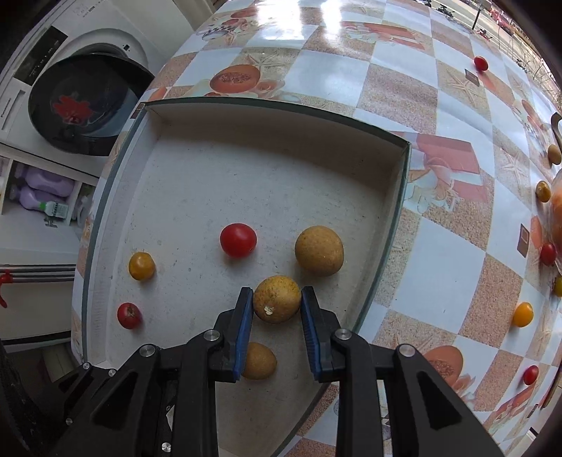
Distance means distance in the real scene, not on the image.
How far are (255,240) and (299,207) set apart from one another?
3.4 centimetres

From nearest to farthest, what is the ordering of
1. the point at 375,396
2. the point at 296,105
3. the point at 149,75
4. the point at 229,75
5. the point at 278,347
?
the point at 375,396 → the point at 296,105 → the point at 278,347 → the point at 229,75 → the point at 149,75

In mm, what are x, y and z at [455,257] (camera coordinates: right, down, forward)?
(121, 11, 107)

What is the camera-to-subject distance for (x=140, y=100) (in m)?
0.193

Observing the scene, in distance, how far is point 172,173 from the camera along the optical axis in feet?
0.518

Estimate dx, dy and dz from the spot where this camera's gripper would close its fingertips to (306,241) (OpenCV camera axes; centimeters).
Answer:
(1.4, -3.6, -2.2)

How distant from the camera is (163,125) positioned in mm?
164

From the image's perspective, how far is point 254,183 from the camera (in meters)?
0.139

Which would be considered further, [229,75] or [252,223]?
[229,75]

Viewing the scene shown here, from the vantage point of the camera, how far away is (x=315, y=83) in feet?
0.457

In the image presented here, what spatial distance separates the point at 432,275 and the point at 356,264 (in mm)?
54

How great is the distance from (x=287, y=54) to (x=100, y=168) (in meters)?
0.859

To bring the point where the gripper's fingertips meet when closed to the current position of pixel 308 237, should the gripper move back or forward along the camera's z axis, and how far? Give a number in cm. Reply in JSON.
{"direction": "back", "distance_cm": 2.2}

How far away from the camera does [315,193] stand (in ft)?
0.427

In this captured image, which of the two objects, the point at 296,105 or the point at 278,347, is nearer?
the point at 296,105

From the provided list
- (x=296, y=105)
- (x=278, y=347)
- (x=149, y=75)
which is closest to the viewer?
(x=296, y=105)

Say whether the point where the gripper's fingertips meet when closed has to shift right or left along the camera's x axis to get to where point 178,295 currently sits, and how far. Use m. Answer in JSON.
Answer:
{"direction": "left", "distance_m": 0.073}

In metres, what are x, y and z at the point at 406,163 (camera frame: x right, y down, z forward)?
(0.065, -0.038, 0.089)

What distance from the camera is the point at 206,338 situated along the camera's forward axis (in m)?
0.073

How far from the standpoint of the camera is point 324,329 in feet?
0.263

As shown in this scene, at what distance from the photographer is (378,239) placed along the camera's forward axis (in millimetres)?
108

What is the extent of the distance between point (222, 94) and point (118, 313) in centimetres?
21.1

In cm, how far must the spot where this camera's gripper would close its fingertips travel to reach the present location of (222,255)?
4.6

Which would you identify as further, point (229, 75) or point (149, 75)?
point (149, 75)

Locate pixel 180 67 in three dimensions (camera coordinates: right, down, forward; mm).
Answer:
(-115, -209, 180)

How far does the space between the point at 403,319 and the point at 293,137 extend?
138 millimetres

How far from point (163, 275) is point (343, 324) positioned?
0.133 meters
